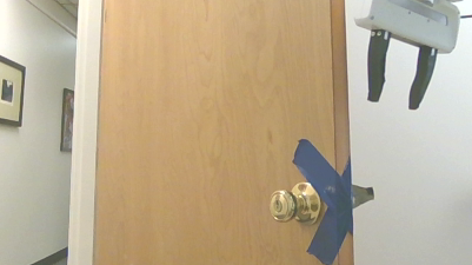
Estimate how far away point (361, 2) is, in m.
0.653
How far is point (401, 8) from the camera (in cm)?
67.3
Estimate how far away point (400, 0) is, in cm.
67.5
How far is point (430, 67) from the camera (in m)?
0.720
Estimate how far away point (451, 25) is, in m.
0.729
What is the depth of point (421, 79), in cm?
71.6
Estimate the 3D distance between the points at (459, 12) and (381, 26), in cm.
15.6
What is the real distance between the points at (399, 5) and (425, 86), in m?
0.137
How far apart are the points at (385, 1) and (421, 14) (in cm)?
7.7
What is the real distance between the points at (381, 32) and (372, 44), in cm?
2.3
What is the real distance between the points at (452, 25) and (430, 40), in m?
0.056
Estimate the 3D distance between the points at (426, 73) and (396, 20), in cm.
10.8
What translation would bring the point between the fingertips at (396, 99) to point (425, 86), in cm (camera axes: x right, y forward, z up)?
5.0, 1.5, 2.0
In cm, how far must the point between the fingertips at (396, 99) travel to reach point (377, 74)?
5.9
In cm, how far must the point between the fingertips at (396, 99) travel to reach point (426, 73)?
6.8
